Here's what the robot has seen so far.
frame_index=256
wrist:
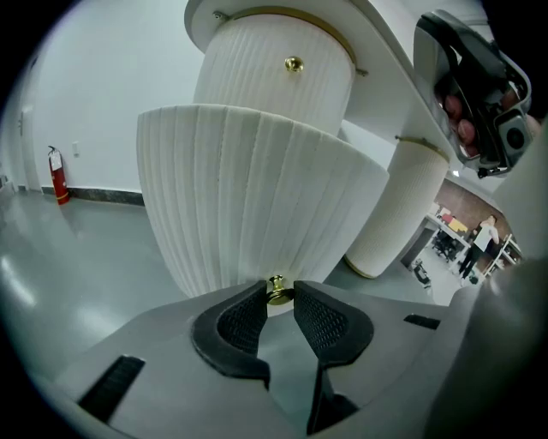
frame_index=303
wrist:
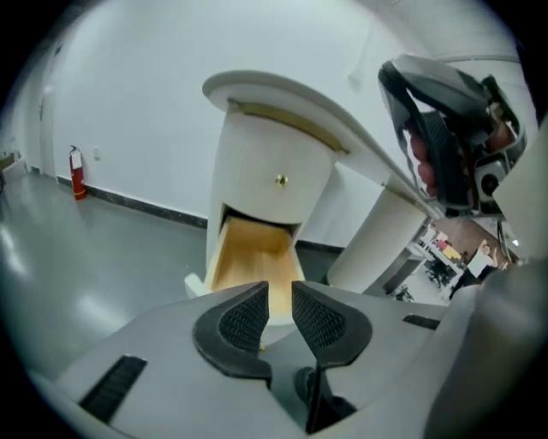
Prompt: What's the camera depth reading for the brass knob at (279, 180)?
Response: 29.2 centimetres

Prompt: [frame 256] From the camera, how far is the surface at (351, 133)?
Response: 64.3 centimetres

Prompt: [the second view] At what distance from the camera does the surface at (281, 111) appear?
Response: 22.5 centimetres

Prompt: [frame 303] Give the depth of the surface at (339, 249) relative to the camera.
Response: 120.1 centimetres

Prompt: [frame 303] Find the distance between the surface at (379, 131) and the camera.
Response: 67.4 centimetres

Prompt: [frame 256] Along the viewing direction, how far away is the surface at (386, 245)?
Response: 54.3 centimetres

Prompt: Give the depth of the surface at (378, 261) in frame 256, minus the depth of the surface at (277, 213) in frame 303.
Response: 23.9 centimetres

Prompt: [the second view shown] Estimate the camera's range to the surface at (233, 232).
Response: 44.2 centimetres

